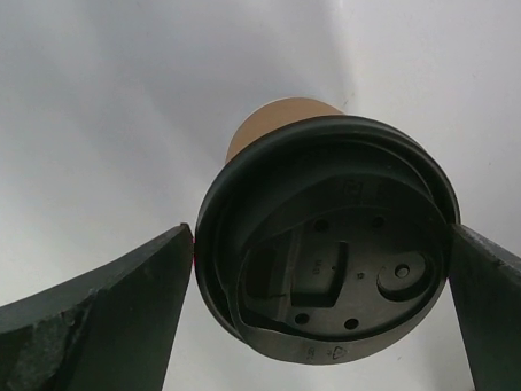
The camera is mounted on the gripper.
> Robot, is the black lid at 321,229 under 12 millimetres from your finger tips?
no
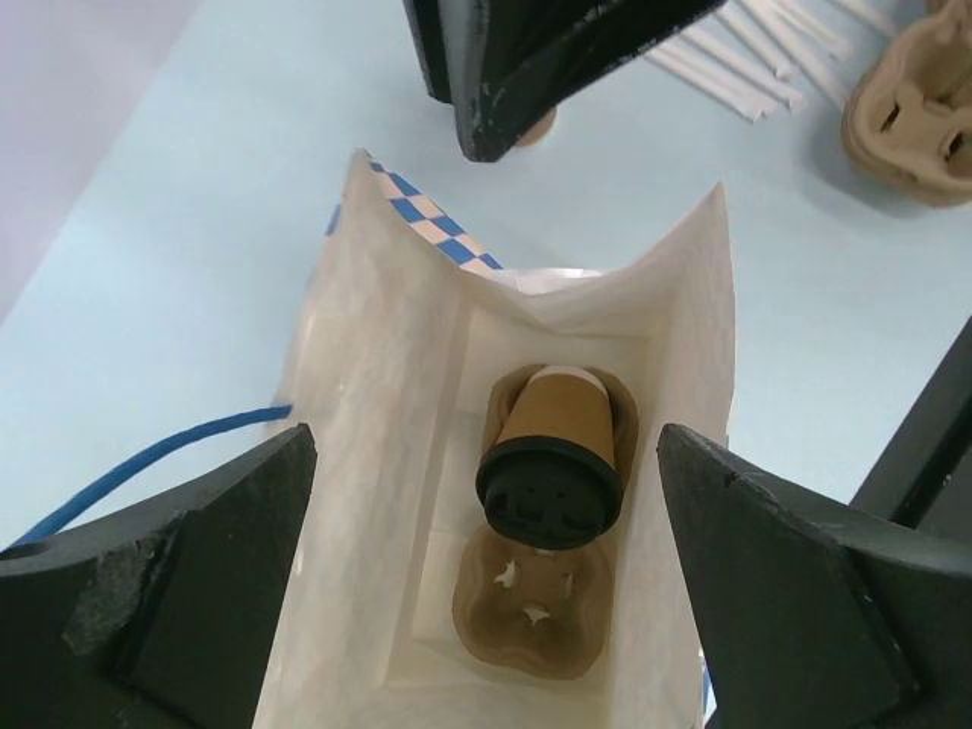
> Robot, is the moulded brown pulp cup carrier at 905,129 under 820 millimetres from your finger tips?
yes
